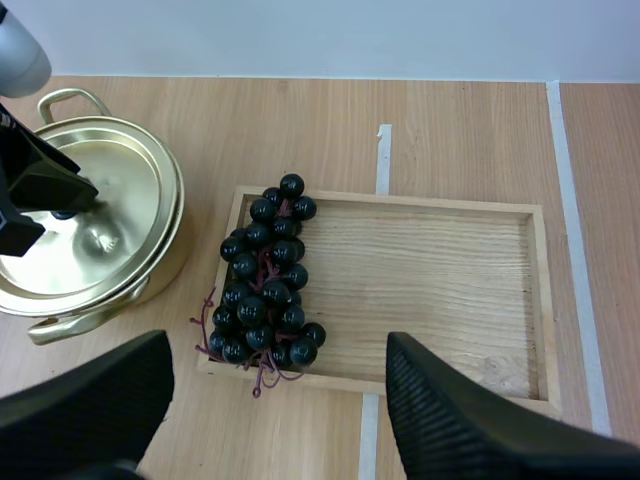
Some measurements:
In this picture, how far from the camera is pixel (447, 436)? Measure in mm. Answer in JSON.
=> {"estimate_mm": 72}
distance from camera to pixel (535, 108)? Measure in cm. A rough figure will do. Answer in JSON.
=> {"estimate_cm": 38}
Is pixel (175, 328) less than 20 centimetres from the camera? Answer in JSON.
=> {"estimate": false}
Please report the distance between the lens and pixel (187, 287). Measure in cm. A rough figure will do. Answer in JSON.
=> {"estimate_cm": 34}
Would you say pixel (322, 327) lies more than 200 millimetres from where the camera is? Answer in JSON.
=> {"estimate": true}
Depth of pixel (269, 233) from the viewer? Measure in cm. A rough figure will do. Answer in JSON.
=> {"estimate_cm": 30}
